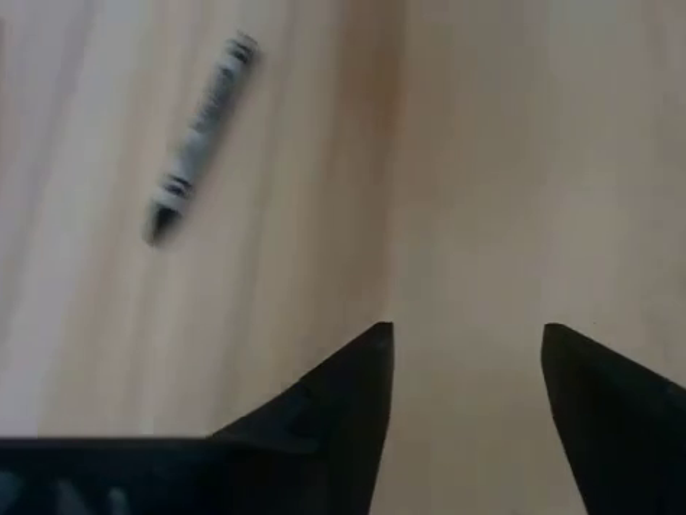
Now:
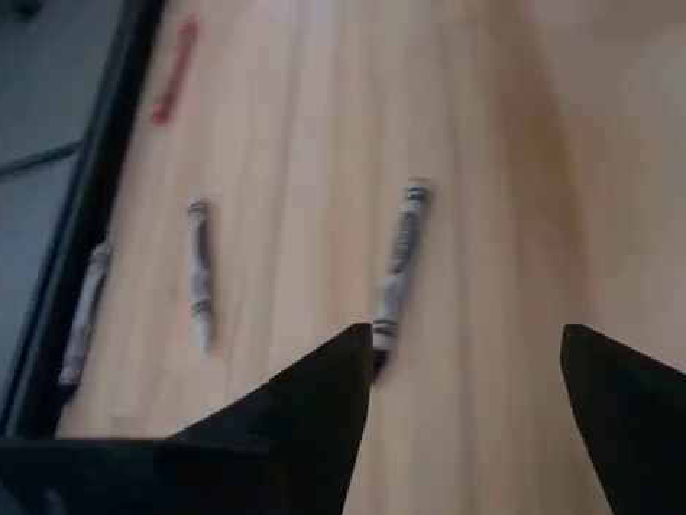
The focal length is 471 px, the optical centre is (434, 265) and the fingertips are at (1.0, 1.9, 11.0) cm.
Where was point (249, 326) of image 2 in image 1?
[23, 168]
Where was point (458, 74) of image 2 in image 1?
out of view
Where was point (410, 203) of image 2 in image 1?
[231, 60]
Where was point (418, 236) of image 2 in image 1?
[233, 97]
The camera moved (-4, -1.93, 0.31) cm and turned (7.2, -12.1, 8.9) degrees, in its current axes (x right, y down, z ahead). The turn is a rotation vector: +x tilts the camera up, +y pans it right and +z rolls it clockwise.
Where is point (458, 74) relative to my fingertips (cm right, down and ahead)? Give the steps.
Same point in image 1: out of view, so can't triangulate
Depth by eye ≈ 23.0 cm
Right of the camera = (x − centre x) × depth ÷ focal length = (458 − 434) × 23.0 ÷ 471 = 1.2 cm
Down from the camera = (y − centre y) × depth ÷ focal length = (74 − 265) × 23.0 ÷ 471 = -9.3 cm
From the fingertips = (right, down, depth) − fingertips = (1.2, -9.3, 23.0) − (1.0, 1.9, 11.0) = (0.2, -11.2, 12.0) cm
Would closing now pinch that exact spot? no
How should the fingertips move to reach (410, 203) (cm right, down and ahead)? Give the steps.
Same point in image 1: (231, 60)
Lens distortion: small
Without the rotation = (231, 60) rotated by (-7.2, 12.1, -8.9) degrees = (325, 161)
Parallax in x = 325 − 410 = -85 px
Pixels from centre = 325 − 434 = -109 px
Depth = (focal length × move right − pixels from centre × move ahead) ÷ parallax = (471 × (-4) − (-109) × 0.31) ÷ (-85) = (-1884 − (-33.79)) ÷ (-85) = -1850.21 ÷ (-85) = 21.8 cm
Right of the camera = (x − centre x) × depth ÷ focal length = (410 − 434) × 21.8 ÷ 471 = -1.1 cm
Down from the camera = (y − centre y) × depth ÷ focal length = (203 − 265) × 21.8 ÷ 471 = -2.9 cm
From the fingertips = (right, down, depth) − fingertips = (-1.1, -2.9, 21.8) − (1.0, 1.9, 11.0) = (-2.1, -4.8, 10.8) cm
Would closing now pinch that exact spot? no
